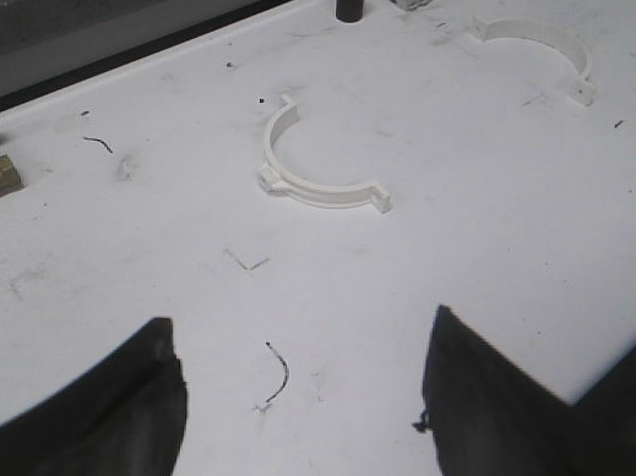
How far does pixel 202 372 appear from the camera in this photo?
0.391 m

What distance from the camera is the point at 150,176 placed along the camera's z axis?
498 mm

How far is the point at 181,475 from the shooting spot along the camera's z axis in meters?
0.351

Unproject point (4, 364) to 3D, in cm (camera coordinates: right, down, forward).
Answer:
(-20.2, 8.1, 39.0)

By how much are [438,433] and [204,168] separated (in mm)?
420

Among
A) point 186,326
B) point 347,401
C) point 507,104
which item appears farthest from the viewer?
point 507,104

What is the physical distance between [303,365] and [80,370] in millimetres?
144

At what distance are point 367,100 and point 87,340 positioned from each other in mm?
329

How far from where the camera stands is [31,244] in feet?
1.477

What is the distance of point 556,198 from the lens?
1.636ft

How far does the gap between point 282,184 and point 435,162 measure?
5.47 inches

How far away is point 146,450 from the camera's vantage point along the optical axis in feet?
0.312

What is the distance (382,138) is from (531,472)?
1.560 ft

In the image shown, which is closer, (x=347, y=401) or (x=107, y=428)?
(x=107, y=428)

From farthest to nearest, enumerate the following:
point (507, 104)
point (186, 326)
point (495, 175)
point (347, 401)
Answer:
1. point (507, 104)
2. point (495, 175)
3. point (186, 326)
4. point (347, 401)

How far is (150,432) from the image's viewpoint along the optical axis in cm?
9.6

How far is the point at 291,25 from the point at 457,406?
0.601m

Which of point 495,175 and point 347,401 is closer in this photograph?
point 347,401

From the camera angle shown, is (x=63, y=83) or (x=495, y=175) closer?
(x=495, y=175)

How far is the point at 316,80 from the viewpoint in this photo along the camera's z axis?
588 mm

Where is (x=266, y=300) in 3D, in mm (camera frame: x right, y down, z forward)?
(-37, 44, 427)

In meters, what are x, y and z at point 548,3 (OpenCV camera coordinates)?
(0.264, -0.270, 0.691)

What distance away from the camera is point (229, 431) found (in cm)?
36.8
